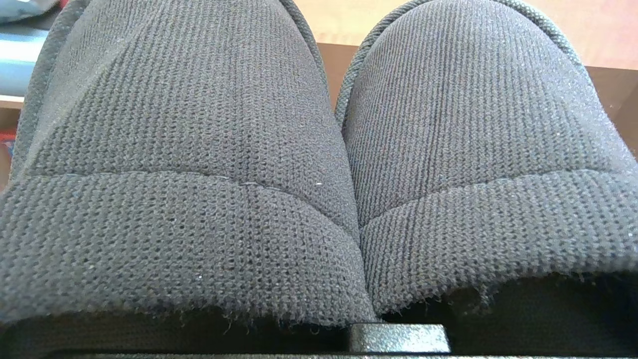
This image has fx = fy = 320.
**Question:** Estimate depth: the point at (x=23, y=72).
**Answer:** 66.2 centimeters

